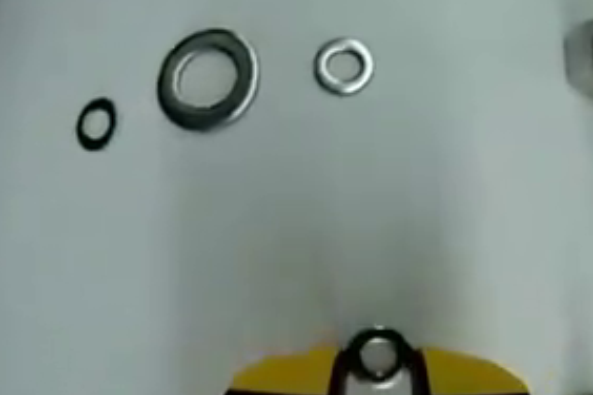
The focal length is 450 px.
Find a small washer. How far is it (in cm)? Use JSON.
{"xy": [345, 45], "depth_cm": 14.3}
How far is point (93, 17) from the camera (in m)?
0.15
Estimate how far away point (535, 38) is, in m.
0.14
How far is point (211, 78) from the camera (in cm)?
14.1
